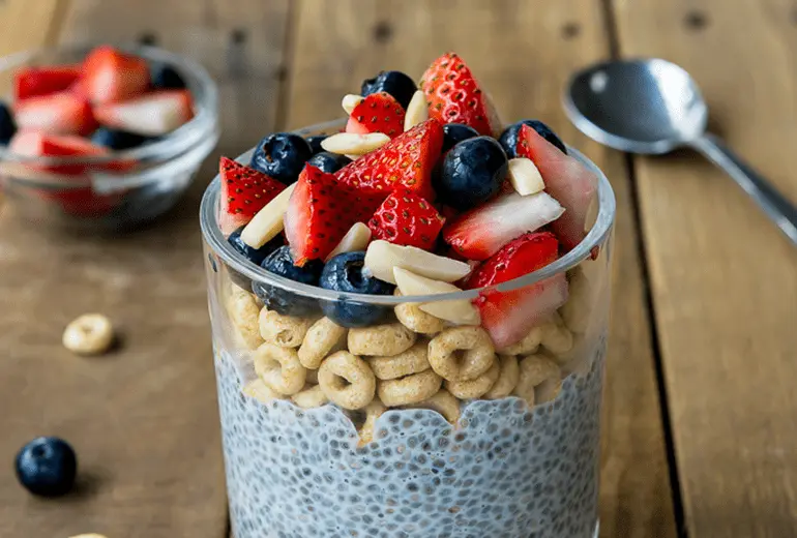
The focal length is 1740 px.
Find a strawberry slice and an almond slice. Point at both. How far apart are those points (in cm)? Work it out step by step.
Strawberry slice: at (562, 184), depth ≈ 33.3 cm
Almond slice: at (411, 263), depth ≈ 31.0 cm
Gap across the image ≈ 3.3 cm
Depth gap = 33.3 - 31.0 = 2.3 cm
Straight-line distance = √(gap across the image² + depth gap²) = √(3.3² + 2.3²) = 4.0 cm
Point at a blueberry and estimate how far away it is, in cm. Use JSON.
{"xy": [353, 282], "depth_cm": 30.9}
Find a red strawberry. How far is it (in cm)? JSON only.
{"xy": [399, 163], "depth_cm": 32.4}
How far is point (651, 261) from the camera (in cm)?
48.8
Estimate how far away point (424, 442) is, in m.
0.319
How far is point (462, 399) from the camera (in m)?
0.315
